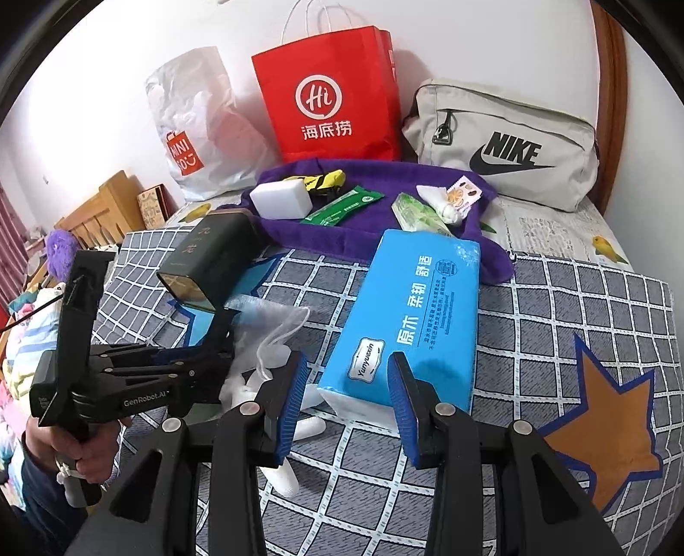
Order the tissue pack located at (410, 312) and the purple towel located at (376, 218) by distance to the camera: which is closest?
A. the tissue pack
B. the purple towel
A. the tissue pack
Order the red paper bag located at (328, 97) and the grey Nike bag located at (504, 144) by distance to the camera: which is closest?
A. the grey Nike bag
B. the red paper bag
A. the grey Nike bag
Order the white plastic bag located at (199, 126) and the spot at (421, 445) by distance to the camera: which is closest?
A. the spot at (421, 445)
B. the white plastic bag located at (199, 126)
A. the spot at (421, 445)
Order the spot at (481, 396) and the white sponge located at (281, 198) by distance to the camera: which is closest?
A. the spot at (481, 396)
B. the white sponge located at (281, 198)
A. the spot at (481, 396)
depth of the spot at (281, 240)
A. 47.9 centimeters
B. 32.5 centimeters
B. 32.5 centimeters
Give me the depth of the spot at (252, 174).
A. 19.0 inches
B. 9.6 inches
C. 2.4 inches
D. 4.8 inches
A. 19.0 inches
